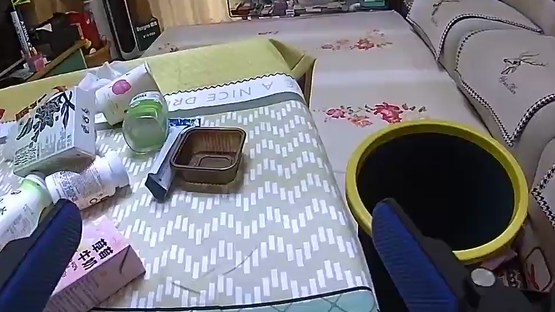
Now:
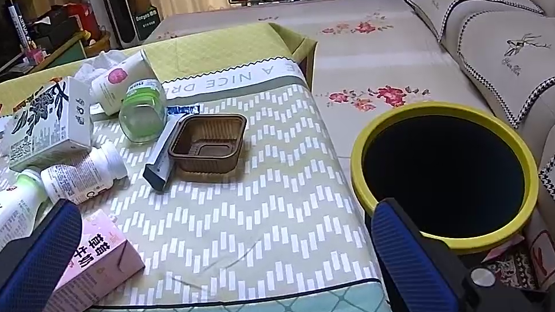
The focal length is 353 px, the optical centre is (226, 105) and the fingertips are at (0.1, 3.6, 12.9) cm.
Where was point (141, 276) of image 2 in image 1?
[141, 281]
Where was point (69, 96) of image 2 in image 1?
[75, 105]
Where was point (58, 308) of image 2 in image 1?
[60, 308]
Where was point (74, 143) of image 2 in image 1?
[79, 151]
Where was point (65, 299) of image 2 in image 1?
[68, 300]
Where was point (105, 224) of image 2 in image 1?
[109, 230]
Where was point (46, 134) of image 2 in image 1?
[51, 141]
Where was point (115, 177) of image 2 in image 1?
[117, 185]
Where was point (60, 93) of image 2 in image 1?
[66, 101]
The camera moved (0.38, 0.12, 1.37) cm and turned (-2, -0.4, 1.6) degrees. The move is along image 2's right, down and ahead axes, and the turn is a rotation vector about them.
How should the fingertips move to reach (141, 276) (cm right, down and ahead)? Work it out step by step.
In image 1: (141, 281)
Lens distortion: too large to triangulate
Estimated depth ≈ 24.6 cm
Right of the camera ≈ -6.6 cm
Down from the camera ≈ 13.3 cm
Offset = (right, down, depth) - fingertips = (-6.6, 13.3, 24.6) - (0.1, 3.6, 12.9) = (-6.7, 9.7, 11.7) cm
Between the fingers? no
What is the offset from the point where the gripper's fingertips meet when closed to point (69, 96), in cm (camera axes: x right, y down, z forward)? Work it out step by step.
In image 1: (75, 105)
Lens distortion: too large to triangulate
Estimated depth ≈ 32.1 cm
Right of the camera ≈ -15.3 cm
Down from the camera ≈ -0.9 cm
Offset = (right, down, depth) - fingertips = (-15.3, -0.9, 32.1) - (0.1, 3.6, 12.9) = (-15.4, -4.5, 19.2) cm
Between the fingers? no
